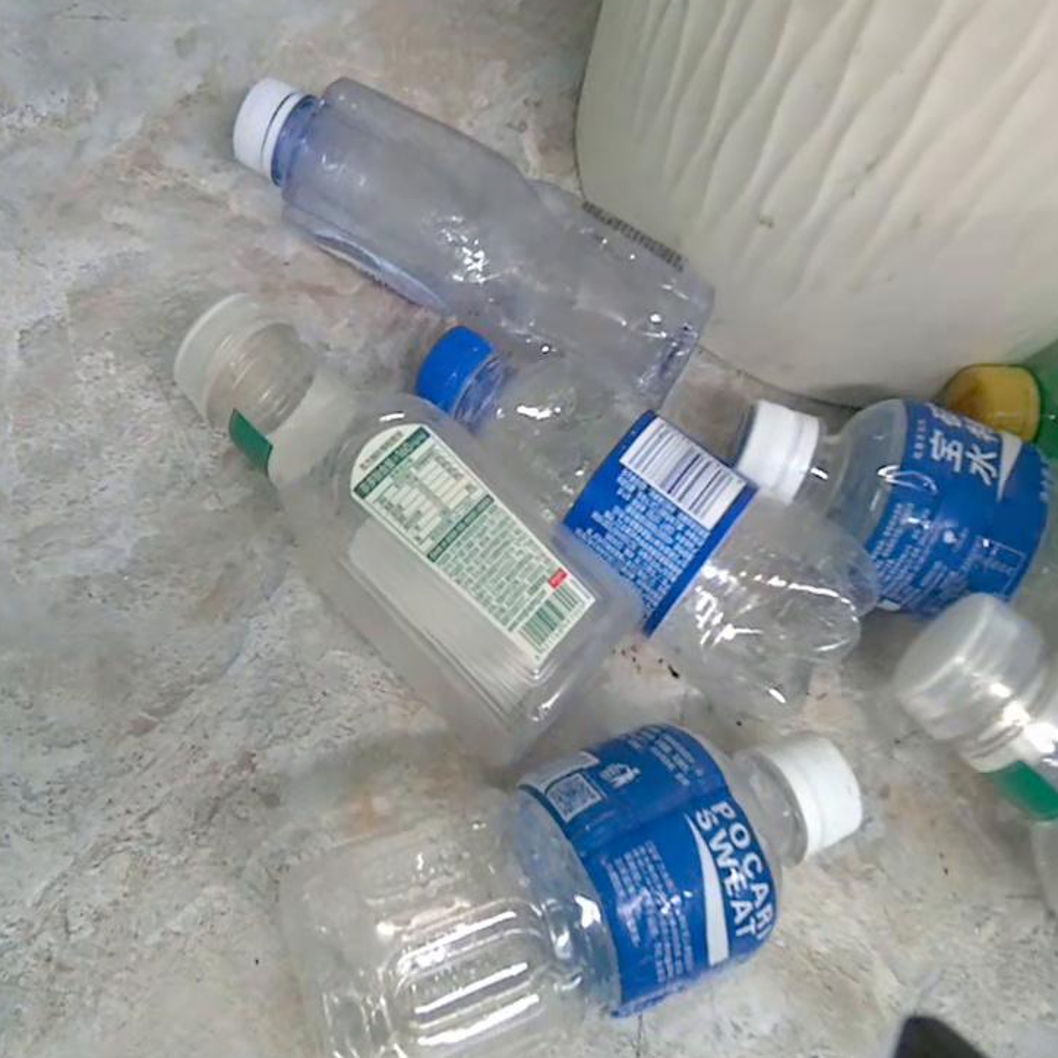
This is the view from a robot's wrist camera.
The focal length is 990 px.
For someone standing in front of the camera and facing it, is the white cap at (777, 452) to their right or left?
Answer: Left
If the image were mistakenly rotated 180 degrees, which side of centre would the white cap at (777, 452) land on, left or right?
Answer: Left
